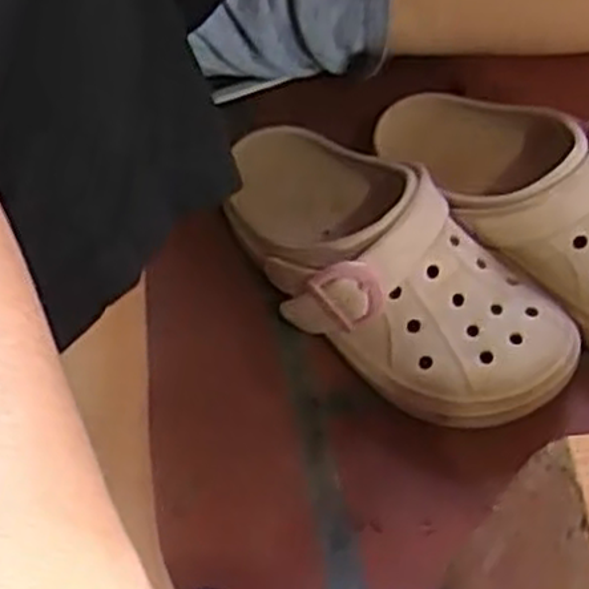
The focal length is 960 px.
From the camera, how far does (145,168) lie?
1.317ft

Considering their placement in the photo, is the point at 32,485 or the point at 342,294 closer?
the point at 32,485

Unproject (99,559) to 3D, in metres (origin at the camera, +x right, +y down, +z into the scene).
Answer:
(-0.042, 0.057, 0.203)

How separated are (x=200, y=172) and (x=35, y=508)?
23.6 cm

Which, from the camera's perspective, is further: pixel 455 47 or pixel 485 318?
pixel 455 47

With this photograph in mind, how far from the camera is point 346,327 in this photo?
0.541m

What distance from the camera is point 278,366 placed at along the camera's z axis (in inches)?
24.25

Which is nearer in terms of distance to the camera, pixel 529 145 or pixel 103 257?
pixel 103 257

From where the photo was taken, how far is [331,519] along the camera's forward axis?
1.777ft

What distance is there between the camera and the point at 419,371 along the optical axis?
0.539m

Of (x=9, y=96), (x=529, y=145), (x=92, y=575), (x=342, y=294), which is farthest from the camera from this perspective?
(x=529, y=145)

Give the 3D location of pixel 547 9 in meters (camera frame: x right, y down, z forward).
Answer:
(0.148, -0.166, 0.570)

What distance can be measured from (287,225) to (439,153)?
0.362 ft

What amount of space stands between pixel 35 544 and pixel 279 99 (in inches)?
20.61

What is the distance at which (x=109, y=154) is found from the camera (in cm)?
39.1

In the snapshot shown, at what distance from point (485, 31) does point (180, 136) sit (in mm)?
269

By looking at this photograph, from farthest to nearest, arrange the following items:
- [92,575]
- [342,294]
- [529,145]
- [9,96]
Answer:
[529,145], [342,294], [9,96], [92,575]

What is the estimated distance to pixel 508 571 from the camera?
396 mm

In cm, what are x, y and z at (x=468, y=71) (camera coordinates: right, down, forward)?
(11.7, -14.9, 65.4)

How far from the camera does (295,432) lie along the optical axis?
0.580 metres

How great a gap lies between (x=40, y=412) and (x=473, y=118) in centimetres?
45.9

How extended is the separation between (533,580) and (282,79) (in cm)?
40.7

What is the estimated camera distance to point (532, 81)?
66.3 centimetres
